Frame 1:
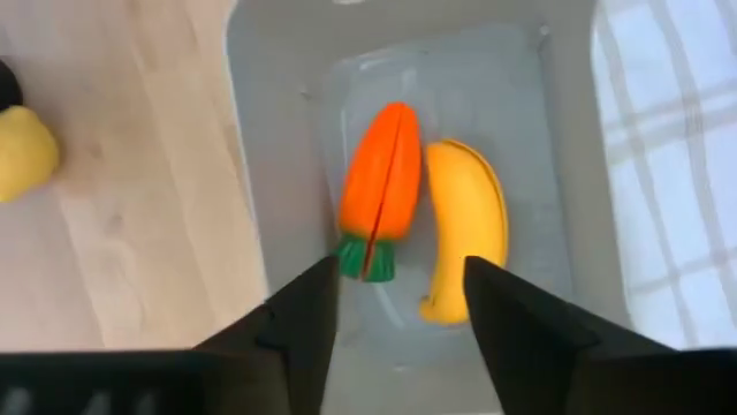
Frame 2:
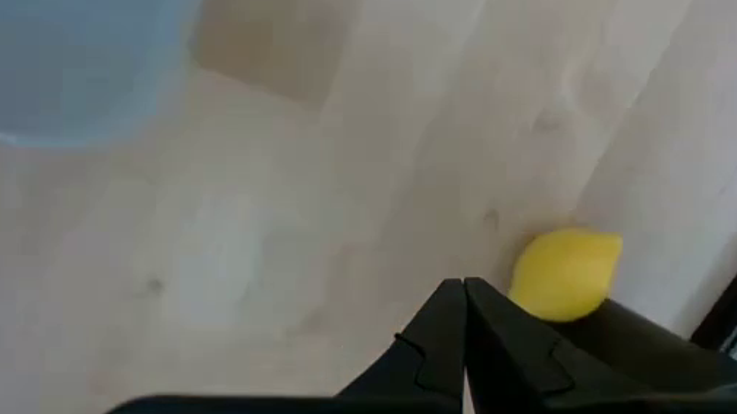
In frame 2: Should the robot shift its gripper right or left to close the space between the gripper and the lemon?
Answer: Right
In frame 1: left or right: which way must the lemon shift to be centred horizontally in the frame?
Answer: Right
